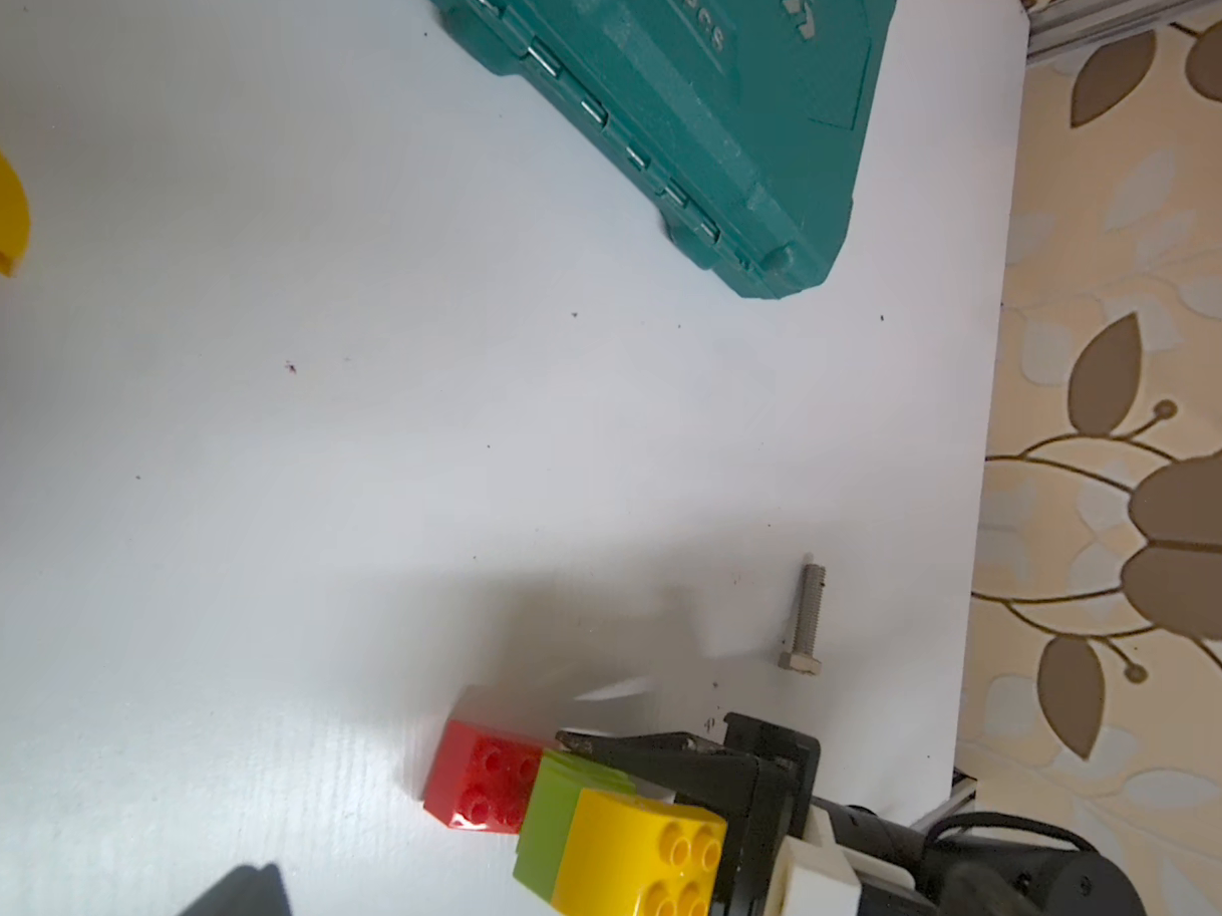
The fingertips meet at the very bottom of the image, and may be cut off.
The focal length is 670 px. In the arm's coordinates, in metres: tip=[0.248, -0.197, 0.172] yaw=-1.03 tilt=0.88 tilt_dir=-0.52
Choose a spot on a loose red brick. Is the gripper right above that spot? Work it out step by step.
Loose red brick: pixel (480, 780)
Going straight down, the gripper lands at: (238, 673)
Error right in the picture ≈ 0.072 m
Error up in the picture ≈ -0.049 m
Picture right, in the arm's axes = (cos(yaw), sin(yaw)) = (cos(-1.03), sin(-1.03)) = (0.515, -0.857)
Picture up, in the arm's axes = (-sin(yaw), cos(yaw)) = (0.857, 0.515)
Move = error right · picture right + error up · picture up = 0.072 · (0.515, -0.857) + (-0.049) · (0.857, 0.515) = (-0.005, -0.087) m
Target = tip + move = (0.248, -0.197) + (-0.005, -0.087) = (0.243, -0.284) m
Length of the move = √((-0.005)² + (-0.087)²) = 0.087 m
Lined up (within 0.02 m)? 0.087 ≥ 0.02, so no
